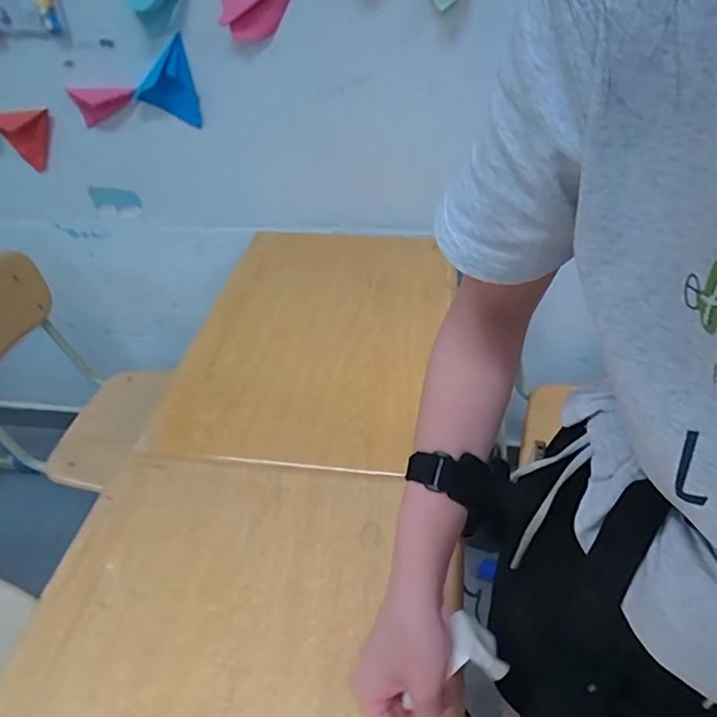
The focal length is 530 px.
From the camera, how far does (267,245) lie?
3.586 feet

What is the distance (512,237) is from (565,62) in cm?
8.7

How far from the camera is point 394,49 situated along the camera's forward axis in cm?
89.8

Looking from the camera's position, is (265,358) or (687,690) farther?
(265,358)

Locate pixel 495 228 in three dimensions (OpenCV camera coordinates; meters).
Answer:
(0.074, -0.070, 0.286)

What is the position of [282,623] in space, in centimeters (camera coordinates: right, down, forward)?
(-7.3, 25.3, 50.3)

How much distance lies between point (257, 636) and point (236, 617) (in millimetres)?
29

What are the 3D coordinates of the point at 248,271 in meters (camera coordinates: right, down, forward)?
(-0.210, -0.166, 1.002)

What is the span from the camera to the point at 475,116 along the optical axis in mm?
938

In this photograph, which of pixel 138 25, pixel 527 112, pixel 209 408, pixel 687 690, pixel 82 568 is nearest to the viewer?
pixel 527 112

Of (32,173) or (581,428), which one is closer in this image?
(581,428)

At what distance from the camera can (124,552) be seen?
55.0 cm

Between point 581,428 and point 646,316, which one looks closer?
point 646,316

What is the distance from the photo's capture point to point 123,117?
1.13 meters

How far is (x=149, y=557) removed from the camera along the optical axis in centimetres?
55.0

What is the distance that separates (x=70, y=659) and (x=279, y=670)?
0.19 meters

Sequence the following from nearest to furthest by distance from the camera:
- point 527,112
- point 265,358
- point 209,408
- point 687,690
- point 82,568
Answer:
point 527,112 < point 687,690 < point 82,568 < point 209,408 < point 265,358

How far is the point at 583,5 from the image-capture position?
0.688 ft

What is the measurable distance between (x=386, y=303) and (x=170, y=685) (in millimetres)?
622

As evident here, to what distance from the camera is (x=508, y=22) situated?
2.789 feet

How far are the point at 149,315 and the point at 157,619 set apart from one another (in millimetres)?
1150

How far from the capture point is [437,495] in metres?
0.37

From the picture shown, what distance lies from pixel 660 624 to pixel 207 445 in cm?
52.6
